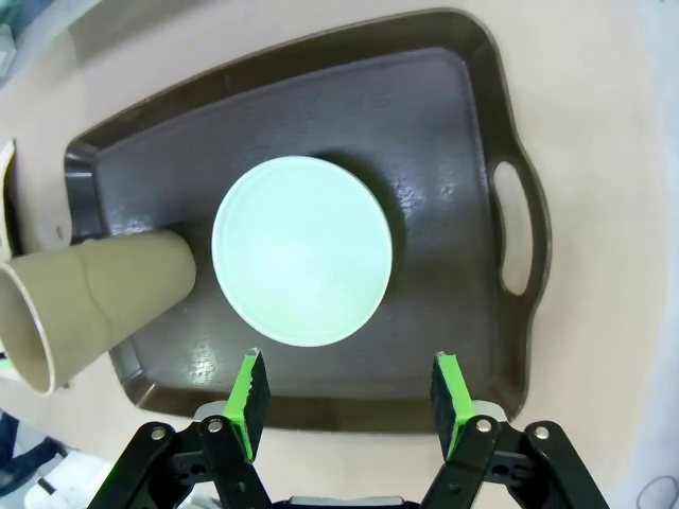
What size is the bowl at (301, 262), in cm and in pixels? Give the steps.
Physical size ≈ 11.5 cm
Edges: (301, 156), (301, 346)
Size in pixels = 346 - 156 = 190 px
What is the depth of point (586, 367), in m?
0.248
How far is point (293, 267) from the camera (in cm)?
26.8
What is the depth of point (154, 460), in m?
0.082
